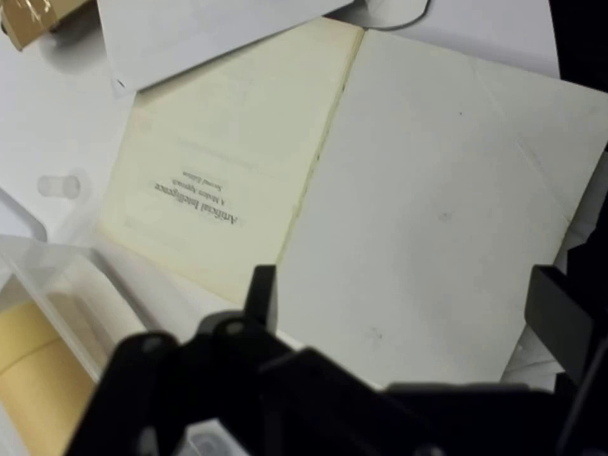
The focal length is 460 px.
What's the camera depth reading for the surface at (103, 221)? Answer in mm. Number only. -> 435
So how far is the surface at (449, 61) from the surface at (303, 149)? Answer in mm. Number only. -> 123
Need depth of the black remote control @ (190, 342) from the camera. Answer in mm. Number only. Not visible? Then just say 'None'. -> None
